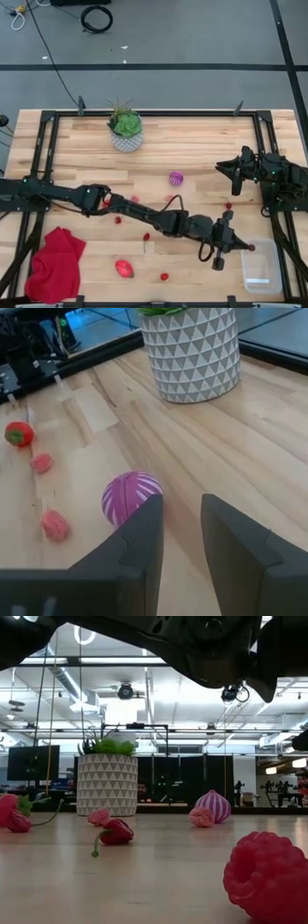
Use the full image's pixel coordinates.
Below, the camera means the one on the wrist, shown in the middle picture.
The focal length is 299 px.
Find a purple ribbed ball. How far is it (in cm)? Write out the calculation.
Pixel: (131, 495)
Edge pixels: (103, 513), (151, 475)
Apparent size = sqrt((151 - 103)**2 + (513 - 475)**2) = 61 px
Physical size ~ 5.3 cm
Depth = focal length * physical size / apparent size = 299 * 5.3 / 61 = 26.0 cm
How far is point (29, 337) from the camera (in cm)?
64.1
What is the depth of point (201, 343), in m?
0.37
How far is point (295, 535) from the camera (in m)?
0.22
